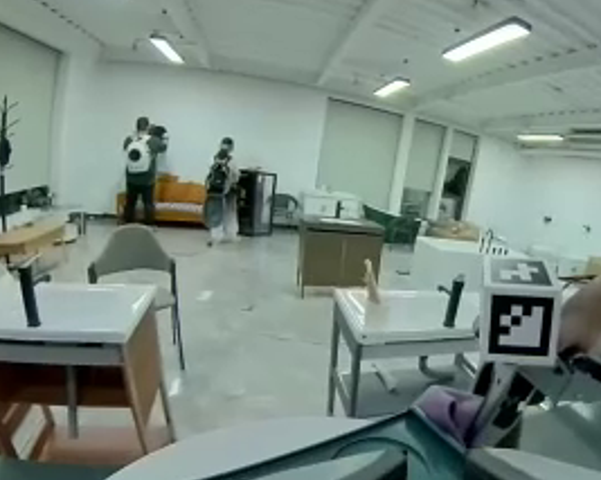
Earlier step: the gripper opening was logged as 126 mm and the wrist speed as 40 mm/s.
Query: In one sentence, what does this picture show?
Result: It shows a wide indoor room with scattered tables and a chair, two people at the back, and a marker cube close to the camera.
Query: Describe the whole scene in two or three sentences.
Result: A large white-walled room with bright ceiling lights holds several tables and counters, some with dark upright fixtures on them. Two people wearing backpacks stand toward the back near an orange sofa. In the foreground, a white cube with black-and-white square markers is held near the right side.
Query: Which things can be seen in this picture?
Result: Tables, a chair, an orange sofa, two people with backpacks, ceiling lights, window blinds and a cube with printed markers are in view.
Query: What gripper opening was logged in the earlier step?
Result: 126 mm
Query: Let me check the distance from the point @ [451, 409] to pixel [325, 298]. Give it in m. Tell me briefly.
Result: approx 3.09 m
